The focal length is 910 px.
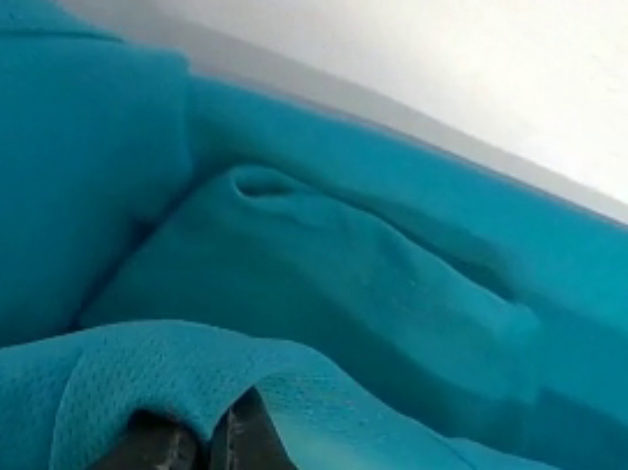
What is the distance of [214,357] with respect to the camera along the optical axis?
0.449ft

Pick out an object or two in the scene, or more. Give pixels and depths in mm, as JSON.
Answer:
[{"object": "cloth", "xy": [272, 292], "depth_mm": 210}]

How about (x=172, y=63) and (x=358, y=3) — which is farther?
(x=358, y=3)

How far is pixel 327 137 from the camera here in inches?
7.96

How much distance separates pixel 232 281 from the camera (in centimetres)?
20.2

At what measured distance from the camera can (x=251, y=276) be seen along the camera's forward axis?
0.20 metres

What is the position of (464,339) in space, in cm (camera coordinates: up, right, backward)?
(-2.8, 4.0, -24.4)

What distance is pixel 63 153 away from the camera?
16.3 centimetres

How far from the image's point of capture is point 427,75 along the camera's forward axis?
220 mm

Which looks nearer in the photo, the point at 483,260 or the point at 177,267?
the point at 177,267

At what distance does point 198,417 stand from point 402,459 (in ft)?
0.25

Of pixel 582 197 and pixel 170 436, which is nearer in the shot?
pixel 170 436

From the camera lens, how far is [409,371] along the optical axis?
24.2 cm

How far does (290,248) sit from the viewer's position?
8.19 inches

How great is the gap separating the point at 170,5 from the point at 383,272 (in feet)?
0.27

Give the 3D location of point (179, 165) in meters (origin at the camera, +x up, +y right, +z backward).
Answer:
(0.014, -0.027, -0.182)

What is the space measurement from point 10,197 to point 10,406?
4.3 cm

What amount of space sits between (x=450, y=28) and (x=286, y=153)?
0.169ft
